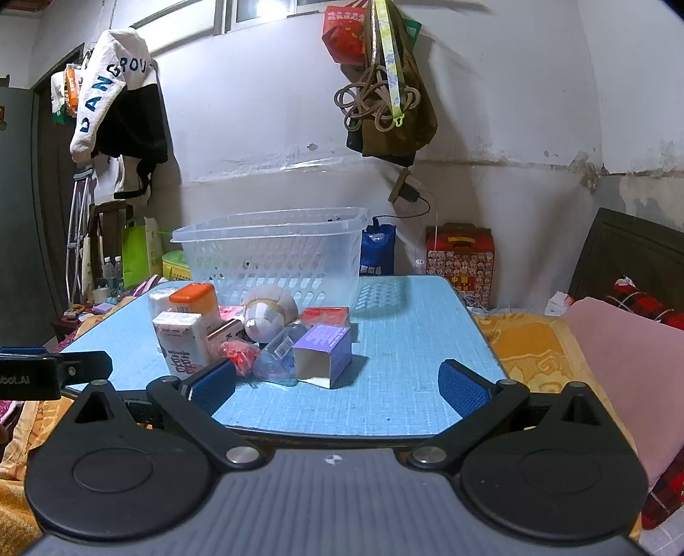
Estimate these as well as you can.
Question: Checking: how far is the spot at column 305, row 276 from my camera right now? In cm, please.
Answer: Approx. 40.7 centimetres.

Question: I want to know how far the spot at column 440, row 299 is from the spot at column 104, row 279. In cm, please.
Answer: Approx. 162.9 centimetres.

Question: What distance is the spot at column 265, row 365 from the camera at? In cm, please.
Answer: Approx. 28.9 centimetres.

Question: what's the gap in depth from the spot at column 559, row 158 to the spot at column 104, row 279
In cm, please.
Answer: Approx. 38.4 centimetres.

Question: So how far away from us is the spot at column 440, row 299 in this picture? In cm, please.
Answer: Approx. 46.3 centimetres.

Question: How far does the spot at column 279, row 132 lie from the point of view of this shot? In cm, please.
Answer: Approx. 112.4 centimetres.

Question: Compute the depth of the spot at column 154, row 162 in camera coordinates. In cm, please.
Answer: Approx. 113.7 centimetres.

